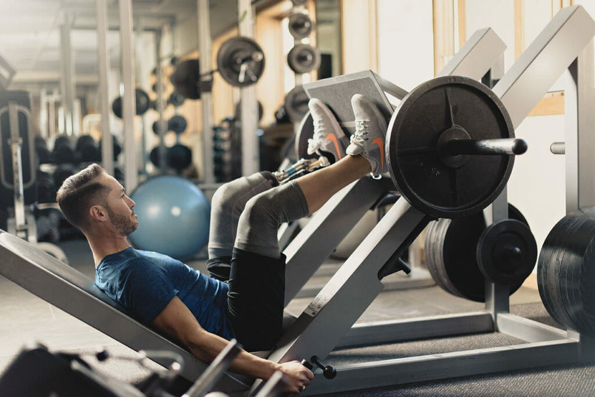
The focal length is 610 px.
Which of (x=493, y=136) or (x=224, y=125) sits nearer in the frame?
(x=493, y=136)

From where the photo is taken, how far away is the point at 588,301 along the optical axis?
2104 millimetres

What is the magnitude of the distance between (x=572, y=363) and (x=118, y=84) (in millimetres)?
12667

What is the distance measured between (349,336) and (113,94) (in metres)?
12.3

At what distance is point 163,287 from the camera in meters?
1.68

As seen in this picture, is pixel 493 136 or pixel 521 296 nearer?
pixel 493 136

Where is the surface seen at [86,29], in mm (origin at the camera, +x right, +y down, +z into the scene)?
(-3520, -2831, 10211)

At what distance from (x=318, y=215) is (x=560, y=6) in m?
1.70

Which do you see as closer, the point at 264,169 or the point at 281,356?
the point at 281,356

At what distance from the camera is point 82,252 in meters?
5.17

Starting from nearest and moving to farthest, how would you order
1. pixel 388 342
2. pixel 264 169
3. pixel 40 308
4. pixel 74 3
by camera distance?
pixel 388 342 < pixel 40 308 < pixel 264 169 < pixel 74 3

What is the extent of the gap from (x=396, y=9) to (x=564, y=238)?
2.54m

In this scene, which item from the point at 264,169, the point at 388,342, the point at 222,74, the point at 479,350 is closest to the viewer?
the point at 479,350

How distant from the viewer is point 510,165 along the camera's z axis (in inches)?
76.9

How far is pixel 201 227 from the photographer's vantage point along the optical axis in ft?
13.2

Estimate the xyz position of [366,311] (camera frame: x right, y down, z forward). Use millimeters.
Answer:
(345, 570, 3064)

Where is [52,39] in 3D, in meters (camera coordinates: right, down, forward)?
(-4.48, -2.91, 11.19)

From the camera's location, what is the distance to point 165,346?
1.69m

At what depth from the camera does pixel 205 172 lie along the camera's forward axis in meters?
6.09

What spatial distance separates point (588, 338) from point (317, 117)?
1295 mm

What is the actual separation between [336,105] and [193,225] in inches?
76.4

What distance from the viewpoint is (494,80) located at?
260 cm

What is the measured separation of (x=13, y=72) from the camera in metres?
4.62
